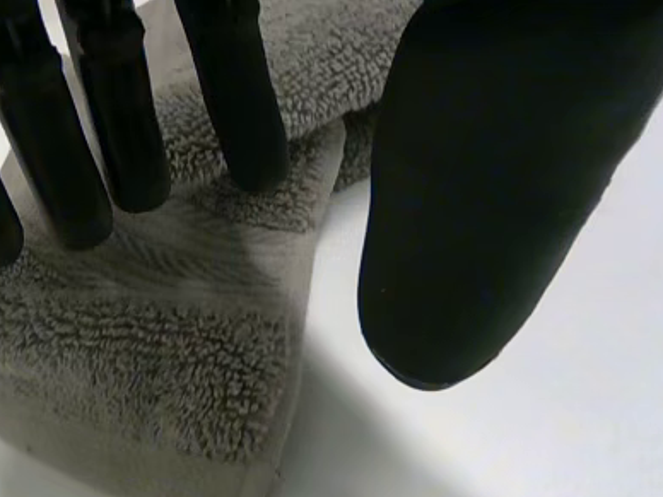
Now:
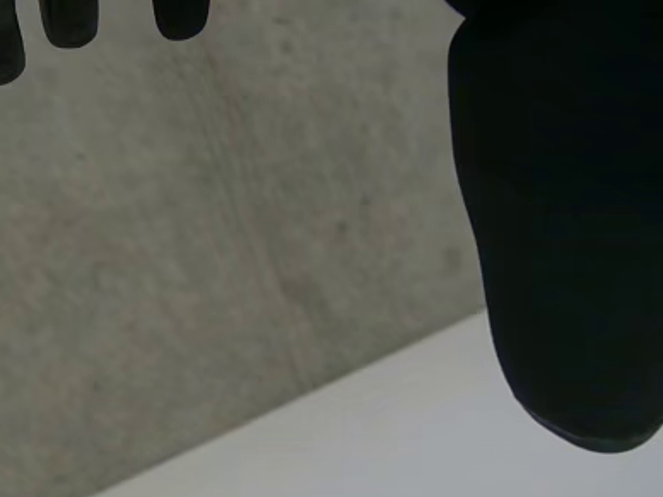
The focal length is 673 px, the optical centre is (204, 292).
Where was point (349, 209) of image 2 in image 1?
out of view
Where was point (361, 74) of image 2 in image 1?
out of view
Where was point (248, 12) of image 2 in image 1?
out of view
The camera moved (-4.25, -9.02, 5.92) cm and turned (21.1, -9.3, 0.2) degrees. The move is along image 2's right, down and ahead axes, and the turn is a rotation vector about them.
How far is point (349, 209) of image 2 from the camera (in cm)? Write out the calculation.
Match in image 1: out of view, so can't triangulate
Estimated depth ~ 51.1 cm
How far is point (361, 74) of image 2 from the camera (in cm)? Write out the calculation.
Match in image 1: out of view, so can't triangulate
Estimated depth ~ 49.5 cm
